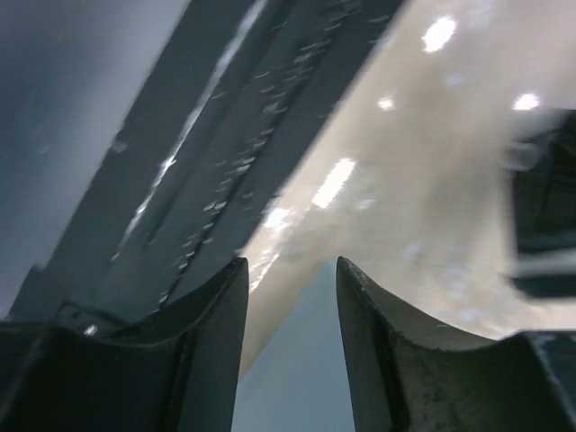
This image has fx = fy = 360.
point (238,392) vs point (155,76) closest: point (155,76)
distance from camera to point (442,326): 77 mm
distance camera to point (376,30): 302 mm
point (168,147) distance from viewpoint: 312 mm
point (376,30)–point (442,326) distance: 295 mm
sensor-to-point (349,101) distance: 316 mm
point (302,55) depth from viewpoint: 302 mm
